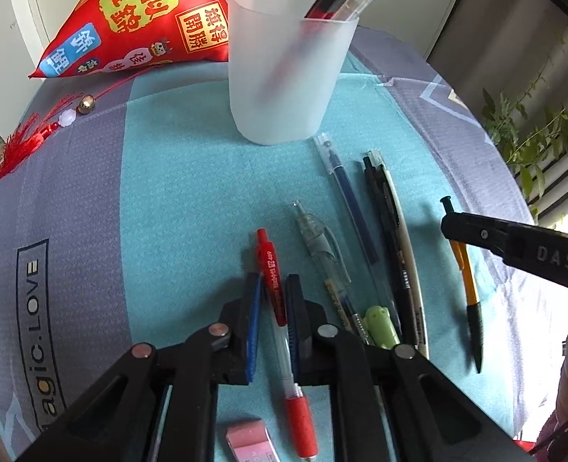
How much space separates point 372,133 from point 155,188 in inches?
6.62

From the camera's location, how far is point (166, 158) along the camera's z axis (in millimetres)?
150

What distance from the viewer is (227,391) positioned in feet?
0.342

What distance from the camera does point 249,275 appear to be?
11.7cm

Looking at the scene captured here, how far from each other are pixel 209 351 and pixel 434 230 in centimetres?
16.4

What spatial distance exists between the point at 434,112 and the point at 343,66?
0.371ft

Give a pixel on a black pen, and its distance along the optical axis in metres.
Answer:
(389, 229), 0.147 metres

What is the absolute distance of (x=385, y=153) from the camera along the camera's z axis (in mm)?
179

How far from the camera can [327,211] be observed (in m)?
0.152

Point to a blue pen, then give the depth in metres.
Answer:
(350, 204), 0.153 metres

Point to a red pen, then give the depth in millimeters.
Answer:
(275,290), 120 millimeters

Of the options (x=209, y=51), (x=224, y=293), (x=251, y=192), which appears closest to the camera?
(x=224, y=293)

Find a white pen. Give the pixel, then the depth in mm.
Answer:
(409,254), 140 mm

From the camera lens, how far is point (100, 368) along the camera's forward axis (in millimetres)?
94

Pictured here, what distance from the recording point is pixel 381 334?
11.7 cm

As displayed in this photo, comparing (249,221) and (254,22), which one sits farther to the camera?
(249,221)

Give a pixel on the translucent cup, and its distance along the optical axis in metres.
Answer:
(287, 70), 0.111 metres

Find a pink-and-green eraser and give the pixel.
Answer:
(256, 456)

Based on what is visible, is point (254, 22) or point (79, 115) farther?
point (79, 115)

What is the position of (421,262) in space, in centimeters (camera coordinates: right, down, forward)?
(9.0, 2.1, 14.7)

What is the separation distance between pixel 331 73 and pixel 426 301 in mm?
150

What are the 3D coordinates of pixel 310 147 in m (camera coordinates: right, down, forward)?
(0.019, -0.058, 0.170)

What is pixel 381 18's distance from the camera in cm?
44.0
